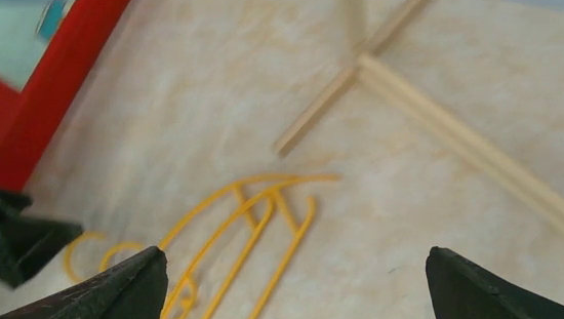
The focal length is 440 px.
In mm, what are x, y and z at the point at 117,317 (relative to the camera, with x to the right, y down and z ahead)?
(-40, 38, 107)

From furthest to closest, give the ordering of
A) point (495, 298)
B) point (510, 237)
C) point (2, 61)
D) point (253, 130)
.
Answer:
1. point (2, 61)
2. point (253, 130)
3. point (510, 237)
4. point (495, 298)

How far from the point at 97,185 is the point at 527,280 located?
49.2 centimetres

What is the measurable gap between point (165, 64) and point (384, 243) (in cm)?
34.9

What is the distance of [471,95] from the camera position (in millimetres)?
482

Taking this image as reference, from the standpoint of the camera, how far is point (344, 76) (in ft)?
1.65

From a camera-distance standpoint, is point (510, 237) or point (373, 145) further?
point (373, 145)

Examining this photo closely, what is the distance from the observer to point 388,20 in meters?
0.51

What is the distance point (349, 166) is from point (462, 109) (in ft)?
0.46

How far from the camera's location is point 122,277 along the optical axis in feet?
0.37

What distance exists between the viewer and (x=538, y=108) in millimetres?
463

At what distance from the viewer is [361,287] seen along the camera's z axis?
1.470 feet

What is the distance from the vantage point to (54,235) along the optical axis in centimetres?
42.5

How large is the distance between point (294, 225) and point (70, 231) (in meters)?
0.22

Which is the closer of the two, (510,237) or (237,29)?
(510,237)

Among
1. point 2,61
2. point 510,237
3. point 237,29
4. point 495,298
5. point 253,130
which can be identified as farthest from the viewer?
point 2,61

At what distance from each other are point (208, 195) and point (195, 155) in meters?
0.05

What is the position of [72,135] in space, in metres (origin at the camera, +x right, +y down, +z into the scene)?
(-0.262, -0.029, 0.577)

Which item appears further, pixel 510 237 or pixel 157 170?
pixel 157 170

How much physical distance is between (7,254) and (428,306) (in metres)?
0.39

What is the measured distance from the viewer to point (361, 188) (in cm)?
47.9

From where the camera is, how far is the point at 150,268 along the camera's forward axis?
0.427 ft

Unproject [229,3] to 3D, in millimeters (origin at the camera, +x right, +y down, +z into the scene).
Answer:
(-66, -197, 585)
